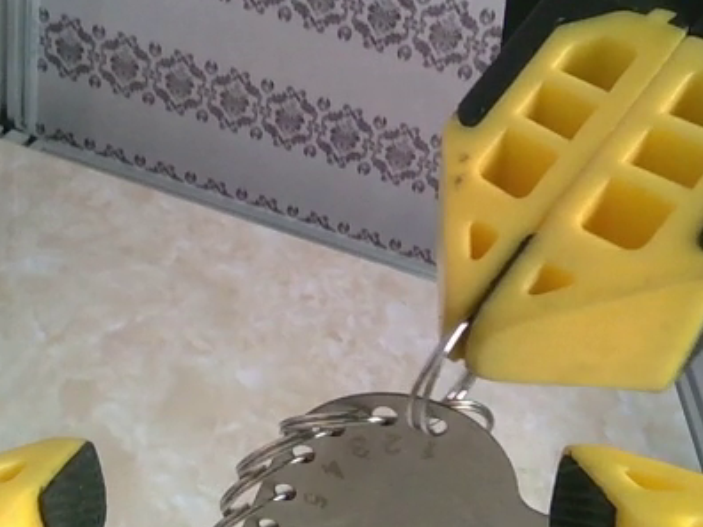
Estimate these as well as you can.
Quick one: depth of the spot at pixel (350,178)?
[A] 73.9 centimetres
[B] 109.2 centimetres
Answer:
A
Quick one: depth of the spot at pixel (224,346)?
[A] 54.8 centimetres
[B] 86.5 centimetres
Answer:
A
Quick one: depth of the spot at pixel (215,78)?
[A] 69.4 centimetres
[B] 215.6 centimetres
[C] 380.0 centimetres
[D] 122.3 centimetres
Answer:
A
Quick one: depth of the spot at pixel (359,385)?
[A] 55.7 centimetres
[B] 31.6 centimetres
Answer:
A
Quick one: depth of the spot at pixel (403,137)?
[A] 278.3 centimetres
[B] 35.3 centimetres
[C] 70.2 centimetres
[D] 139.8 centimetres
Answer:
C
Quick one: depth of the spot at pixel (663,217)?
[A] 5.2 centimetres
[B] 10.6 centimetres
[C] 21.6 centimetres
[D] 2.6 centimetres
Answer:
B
